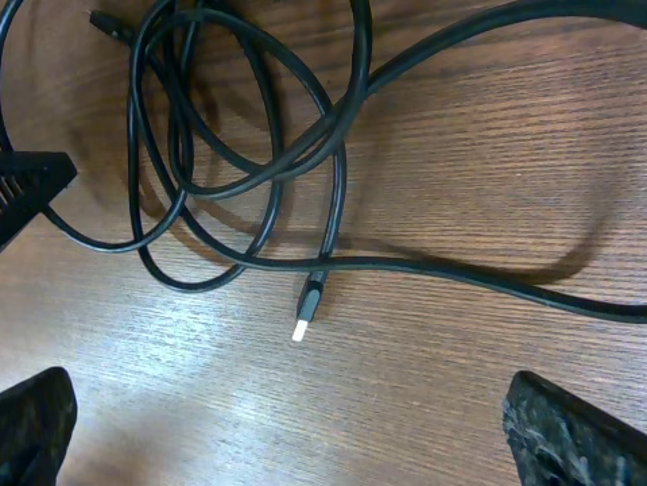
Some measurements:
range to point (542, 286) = 169mm
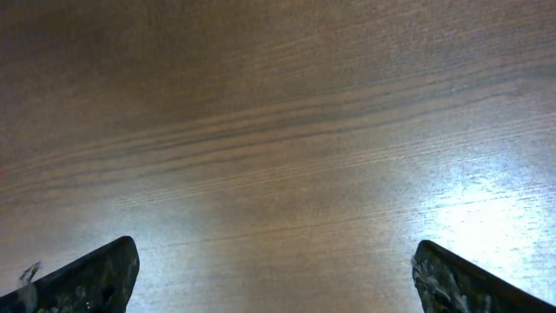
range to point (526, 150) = 194mm
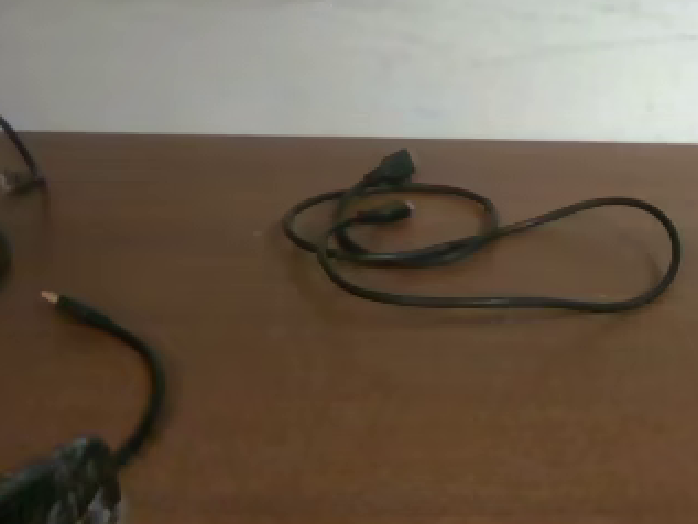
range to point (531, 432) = 330mm
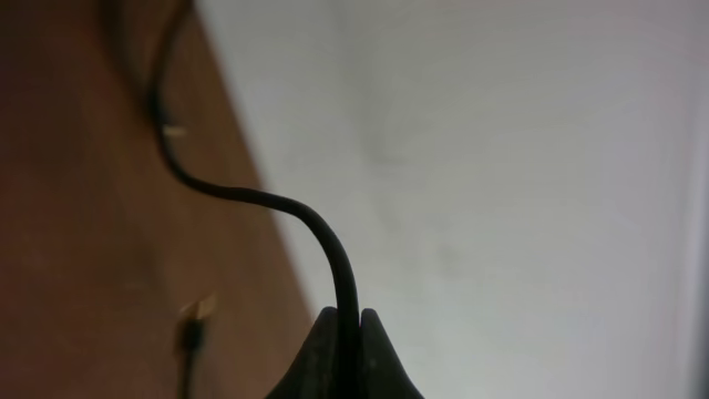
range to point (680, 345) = 326mm
